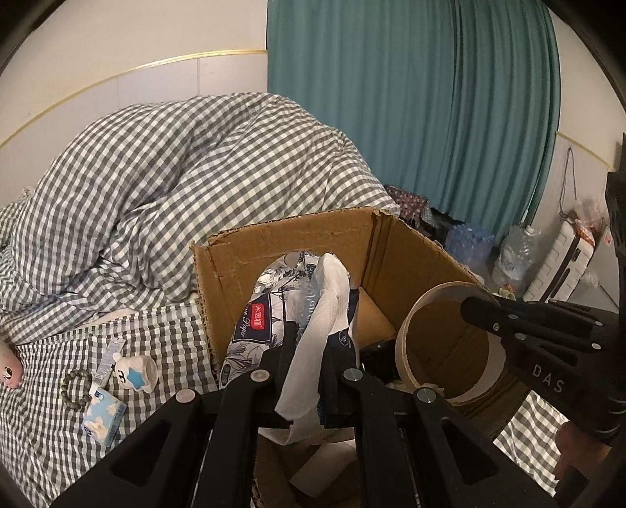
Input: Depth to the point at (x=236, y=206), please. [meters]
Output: About 0.325 m.
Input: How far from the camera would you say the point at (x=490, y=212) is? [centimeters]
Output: It's about 147.0 cm away.
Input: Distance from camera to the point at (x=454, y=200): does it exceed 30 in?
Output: Yep.
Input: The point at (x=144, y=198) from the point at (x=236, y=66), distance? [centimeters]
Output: Best guess: 97.3 cm.
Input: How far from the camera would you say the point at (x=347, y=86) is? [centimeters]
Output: 109.8 cm or so.
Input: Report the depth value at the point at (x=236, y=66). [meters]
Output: It's roughly 0.792 m from the lens.
